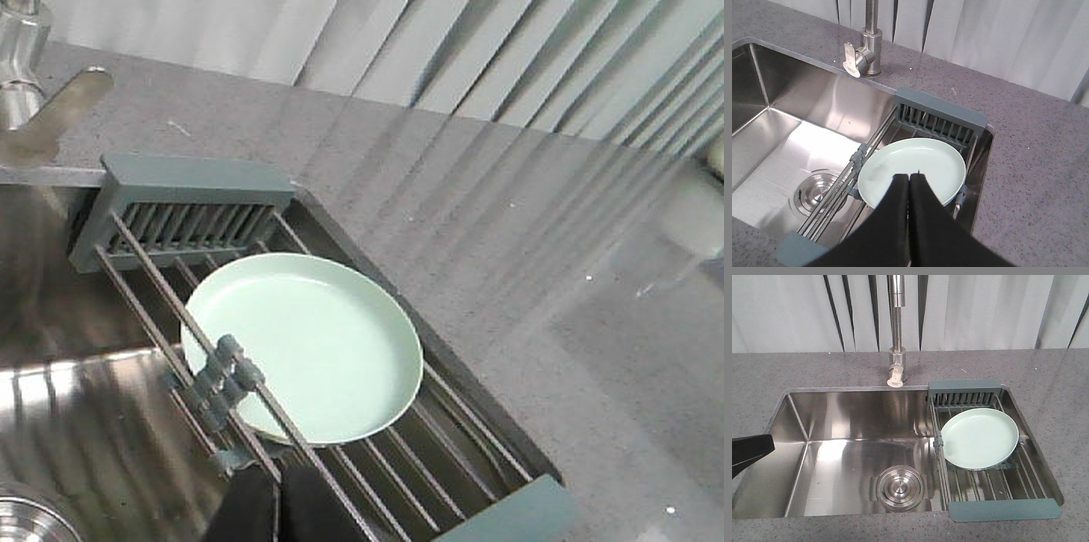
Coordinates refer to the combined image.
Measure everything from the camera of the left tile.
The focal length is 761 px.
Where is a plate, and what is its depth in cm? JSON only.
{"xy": [313, 345], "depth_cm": 59.6}
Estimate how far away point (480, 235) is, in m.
0.833
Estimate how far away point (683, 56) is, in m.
1.354
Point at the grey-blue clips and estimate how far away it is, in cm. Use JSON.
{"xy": [224, 378], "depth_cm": 49.7}
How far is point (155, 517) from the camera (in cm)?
58.3
